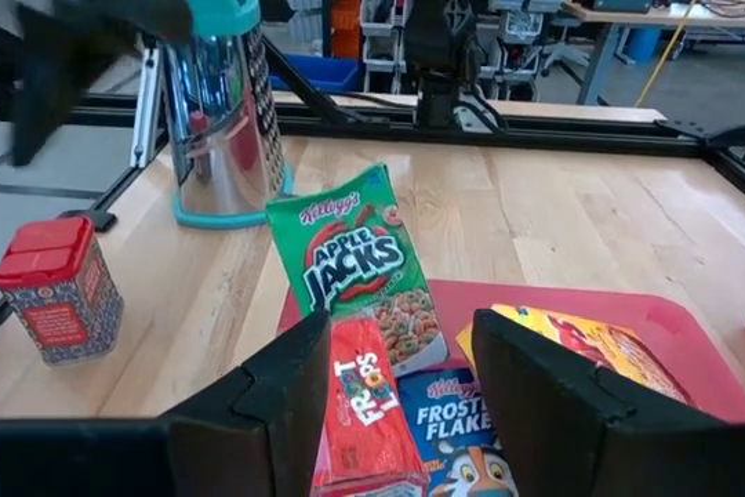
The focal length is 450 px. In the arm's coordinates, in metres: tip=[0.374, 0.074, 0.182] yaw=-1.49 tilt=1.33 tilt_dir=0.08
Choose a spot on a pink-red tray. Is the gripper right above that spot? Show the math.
Pink-red tray: pixel (668, 330)
Going straight down, the gripper lands at: (388, 463)
Gap right in the image ≈ 0.190 m
Gap up in the image ≈ 0.127 m
Image right, in the arm's axes = (cos(yaw), sin(yaw)) = (cos(-1.49), sin(-1.49)) = (0.081, -0.997)
Image up, in the arm's axes = (-sin(yaw), cos(yaw)) = (0.997, 0.081)
Move = gap right * image right + gap up * image up = 0.190 * (0.081, -0.997) + 0.127 * (0.997, 0.081) = (0.142, -0.179) m
Goal = tip + move = (0.374, 0.074) + (0.142, -0.179) = (0.516, -0.105) m
Distance to move = sqrt(0.142^2 + (-0.179)^2) = 0.228 m
Lined up (within 0.02 m)? 0.228 >= 0.02, so no
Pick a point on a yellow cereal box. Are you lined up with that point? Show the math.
Yellow cereal box: pixel (604, 343)
Going straight down, the gripper lands at: (388, 463)
Gap right in the image ≈ 0.136 m
Gap up in the image ≈ 0.105 m
Image right, in the arm's axes = (cos(yaw), sin(yaw)) = (cos(-1.49), sin(-1.49)) = (0.081, -0.997)
Image up, in the arm's axes = (-sin(yaw), cos(yaw)) = (0.997, 0.081)
Move = gap right * image right + gap up * image up = 0.136 * (0.081, -0.997) + 0.105 * (0.997, 0.081) = (0.116, -0.127) m
Goal = tip + move = (0.374, 0.074) + (0.116, -0.127) = (0.490, -0.053) m
Distance to move = sqrt(0.116^2 + (-0.127)^2) = 0.172 m
Lined up (within 0.02 m)? 0.172 >= 0.02, so no
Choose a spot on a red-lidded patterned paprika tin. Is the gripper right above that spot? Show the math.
Red-lidded patterned paprika tin: pixel (53, 280)
Going straight down, the gripper lands at: (388, 463)
Gap right in the image ≈ -0.195 m
Gap up in the image ≈ 0.132 m
Image right, in the arm's axes = (cos(yaw), sin(yaw)) = (cos(-1.49), sin(-1.49)) = (0.081, -0.997)
Image up, in the arm's axes = (-sin(yaw), cos(yaw)) = (0.997, 0.081)
Move = gap right * image right + gap up * image up = -0.195 * (0.081, -0.997) + 0.132 * (0.997, 0.081) = (0.116, 0.205) m
Goal = tip + move = (0.374, 0.074) + (0.116, 0.205) = (0.490, 0.279) m
Distance to move = sqrt(0.116^2 + 0.205^2) = 0.236 m
Lined up (within 0.02 m)? 0.236 >= 0.02, so no
